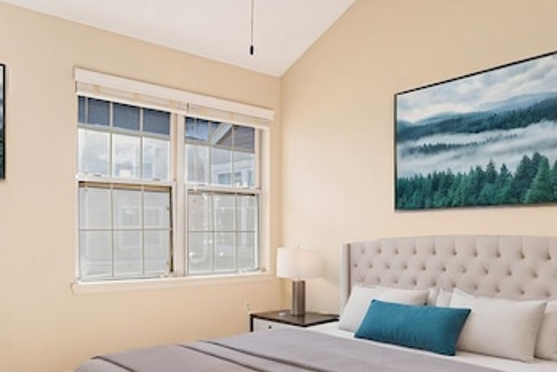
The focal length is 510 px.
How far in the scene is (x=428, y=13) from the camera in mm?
4070

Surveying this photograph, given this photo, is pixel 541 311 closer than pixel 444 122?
Yes

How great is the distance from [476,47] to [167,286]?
299 centimetres

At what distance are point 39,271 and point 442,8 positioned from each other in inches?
140

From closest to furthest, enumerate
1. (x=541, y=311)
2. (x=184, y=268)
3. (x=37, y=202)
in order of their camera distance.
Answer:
(x=541, y=311), (x=37, y=202), (x=184, y=268)

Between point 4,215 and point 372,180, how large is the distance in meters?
2.88

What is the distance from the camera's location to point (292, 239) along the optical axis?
5030 millimetres

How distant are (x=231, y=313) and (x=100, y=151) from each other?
190 cm

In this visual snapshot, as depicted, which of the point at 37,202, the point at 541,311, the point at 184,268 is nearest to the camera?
the point at 541,311

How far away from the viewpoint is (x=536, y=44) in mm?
3482

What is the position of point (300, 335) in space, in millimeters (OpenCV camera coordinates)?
(134, 972, 3246)

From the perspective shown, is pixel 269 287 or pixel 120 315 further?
pixel 269 287

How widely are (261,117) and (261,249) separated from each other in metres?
1.30

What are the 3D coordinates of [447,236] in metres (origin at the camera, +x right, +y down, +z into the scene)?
(1.20, 0.37, 3.76)

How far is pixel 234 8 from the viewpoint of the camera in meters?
4.23

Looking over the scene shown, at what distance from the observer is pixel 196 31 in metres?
4.34

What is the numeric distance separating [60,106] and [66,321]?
5.38 feet

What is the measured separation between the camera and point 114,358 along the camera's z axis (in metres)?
2.59

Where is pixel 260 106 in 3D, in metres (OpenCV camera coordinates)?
(-0.20, -0.76, 5.08)

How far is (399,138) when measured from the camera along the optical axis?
4158 millimetres

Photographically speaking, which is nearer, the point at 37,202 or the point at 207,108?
the point at 37,202

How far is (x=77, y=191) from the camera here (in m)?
3.90

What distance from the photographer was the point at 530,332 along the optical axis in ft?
9.55
